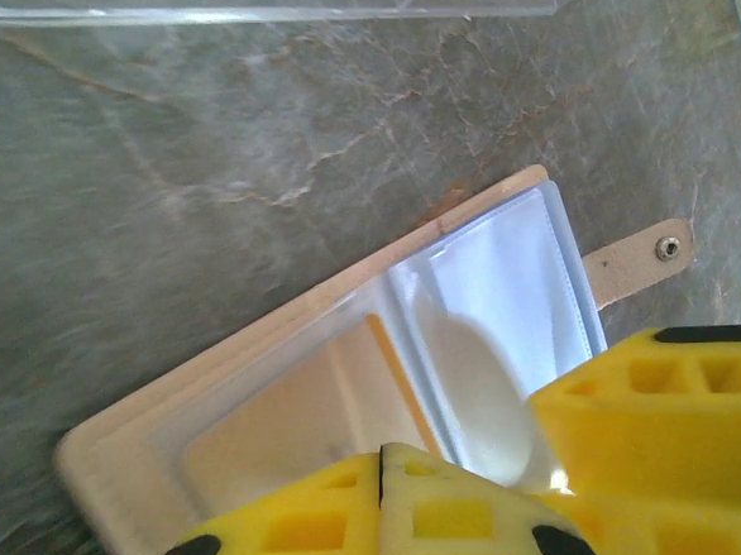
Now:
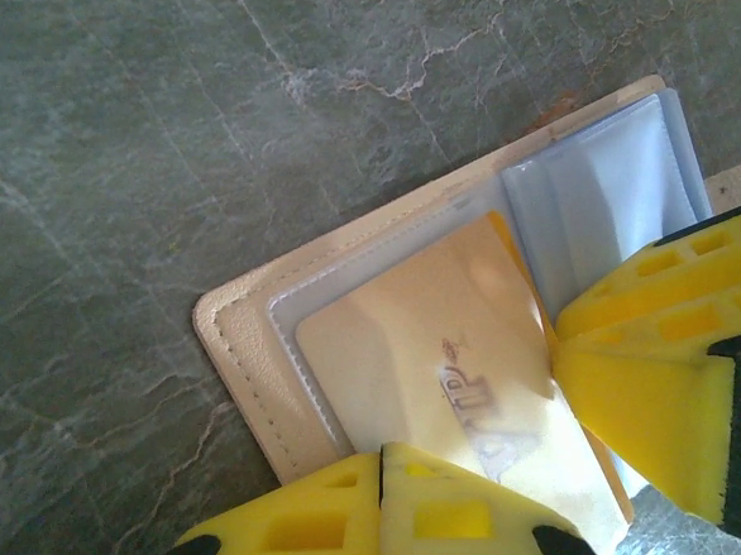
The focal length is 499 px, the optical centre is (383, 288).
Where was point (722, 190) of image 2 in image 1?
[605, 264]
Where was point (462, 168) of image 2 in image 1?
[349, 269]
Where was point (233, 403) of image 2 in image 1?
[96, 542]
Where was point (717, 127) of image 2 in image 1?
[600, 202]
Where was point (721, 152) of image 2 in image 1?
[604, 225]
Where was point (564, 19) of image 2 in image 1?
[452, 115]
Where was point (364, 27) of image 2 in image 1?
[248, 139]
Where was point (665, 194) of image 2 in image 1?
[551, 273]
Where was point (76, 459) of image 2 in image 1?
out of view
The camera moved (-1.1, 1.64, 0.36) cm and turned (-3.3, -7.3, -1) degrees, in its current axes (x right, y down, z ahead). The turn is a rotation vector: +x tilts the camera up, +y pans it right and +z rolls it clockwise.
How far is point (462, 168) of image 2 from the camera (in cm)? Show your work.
In image 1: (349, 269)
Lens distortion: small
Corrected for the turn = (349, 269) rotated by (3.3, 7.3, 1) degrees = (413, 240)
Parallax in y = 240 - 168 = 72 px
Pixels from centre = 240 - 288 = -48 px
Depth = (focal length · move down - pixels from centre · move ahead) / parallax = (499 · 1.64 - (-48) · 0.36) / 72 = (818.36 - (-17.28)) / 72 = 835.64 / 72 = 11.6 cm
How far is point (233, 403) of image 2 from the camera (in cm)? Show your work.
In image 1: (96, 542)
Lens distortion: small
Corrected for the turn = (96, 542) rotated by (3.3, 7.3, 1) degrees = (178, 489)
Parallax in y = 489 - 403 = 86 px
Pixels from centre = 489 - 288 = 201 px
Depth = (focal length · move down - pixels from centre · move ahead) / parallax = (499 · 1.64 - 201 · 0.36) / 86 = (818.36 - 72.36) / 86 = 746 / 86 = 8.7 cm
